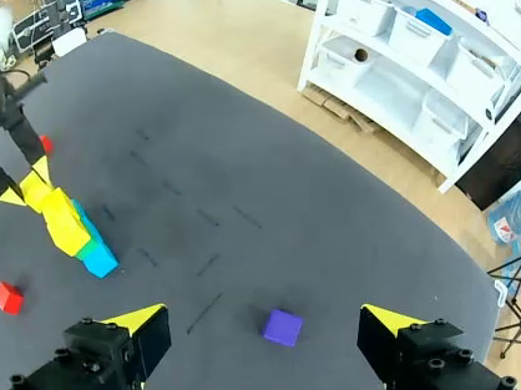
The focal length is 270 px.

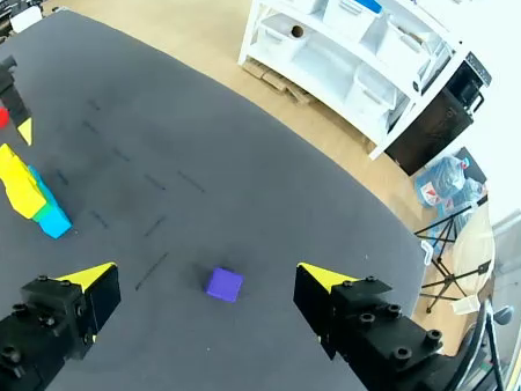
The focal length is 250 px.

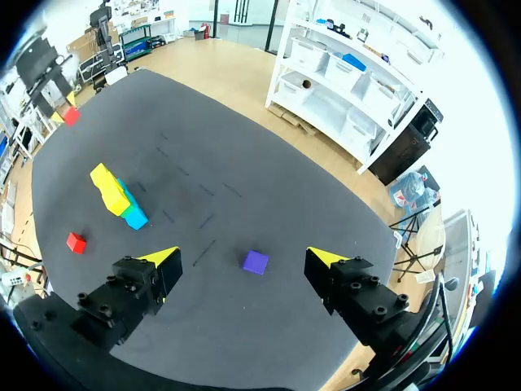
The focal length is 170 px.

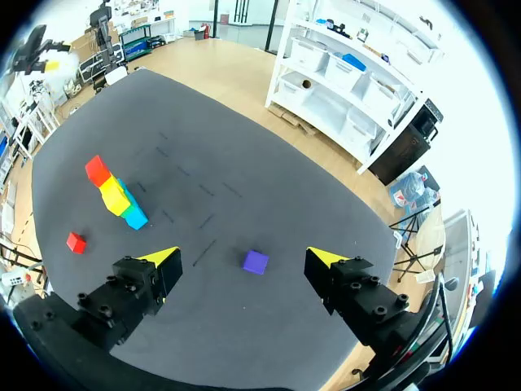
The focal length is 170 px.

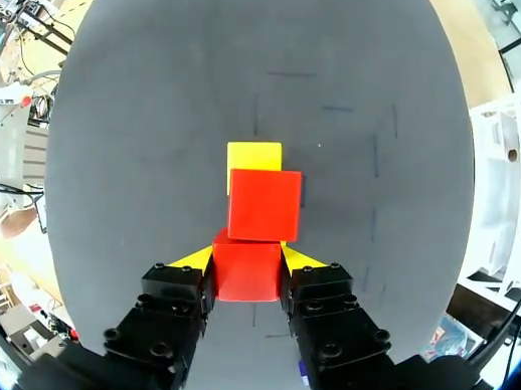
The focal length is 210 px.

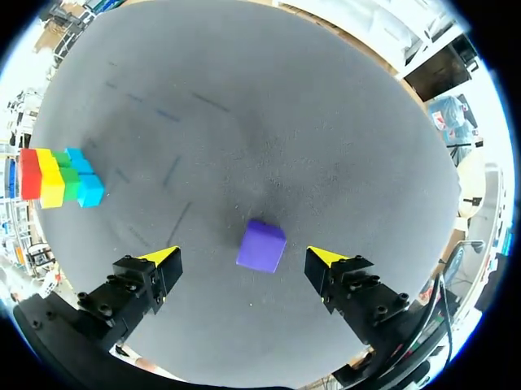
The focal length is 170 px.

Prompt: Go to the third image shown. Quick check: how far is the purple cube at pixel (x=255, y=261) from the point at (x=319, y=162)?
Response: Approximately 128.9 cm

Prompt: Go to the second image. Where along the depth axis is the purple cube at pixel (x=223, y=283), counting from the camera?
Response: Approximately 23.8 cm

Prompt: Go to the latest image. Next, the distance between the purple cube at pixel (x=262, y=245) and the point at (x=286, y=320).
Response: Approximately 11.9 cm

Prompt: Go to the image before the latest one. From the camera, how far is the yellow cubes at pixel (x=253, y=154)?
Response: Approximately 11.5 cm

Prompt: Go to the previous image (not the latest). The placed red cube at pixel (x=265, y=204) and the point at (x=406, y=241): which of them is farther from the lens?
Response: The point at (x=406, y=241)

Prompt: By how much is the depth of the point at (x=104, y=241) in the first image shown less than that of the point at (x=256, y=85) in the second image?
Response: 120.0 cm

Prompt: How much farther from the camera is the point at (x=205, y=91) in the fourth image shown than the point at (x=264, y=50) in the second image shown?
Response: 21.1 cm

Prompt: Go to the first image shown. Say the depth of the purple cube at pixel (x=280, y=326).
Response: Approximately 22.5 cm

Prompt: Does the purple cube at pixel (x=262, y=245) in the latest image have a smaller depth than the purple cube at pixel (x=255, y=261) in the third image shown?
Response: Yes

